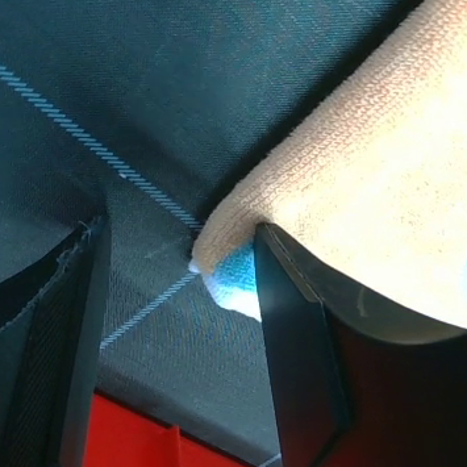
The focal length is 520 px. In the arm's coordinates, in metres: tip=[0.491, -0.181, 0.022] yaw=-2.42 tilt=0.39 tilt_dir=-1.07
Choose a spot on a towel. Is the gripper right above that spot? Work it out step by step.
Towel: at (447, 179)
Where the gripper would land: (180, 217)
Error right in the image ≈ 0.078 m
Error up in the image ≈ 0.013 m
Image right, in the arm's axes = (cos(yaw), sin(yaw)) = (cos(-2.42), sin(-2.42)) = (-0.751, -0.661)
Image up, in the arm's axes = (-sin(yaw), cos(yaw)) = (0.661, -0.751)
Move = error right * image right + error up * image up = 0.078 * (-0.751, -0.661) + 0.013 * (0.661, -0.751) = (-0.050, -0.061) m
Target = tip + move = (0.491, -0.181) + (-0.050, -0.061) = (0.441, -0.242) m
Distance to move = sqrt((-0.050)^2 + (-0.061)^2) = 0.079 m
Lined up (within 0.02 m)? 0.079 >= 0.02, so no
